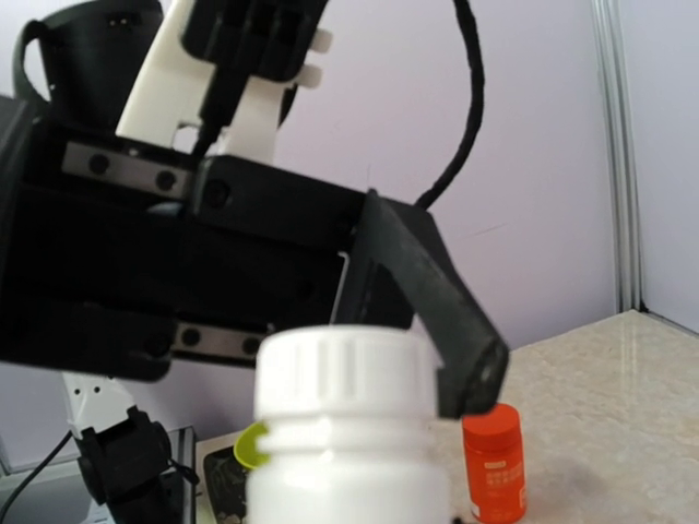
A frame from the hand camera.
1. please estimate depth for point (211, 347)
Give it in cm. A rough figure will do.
~17 cm
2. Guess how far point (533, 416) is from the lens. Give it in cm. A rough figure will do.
~63 cm
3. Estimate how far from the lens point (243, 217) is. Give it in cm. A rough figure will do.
~15 cm
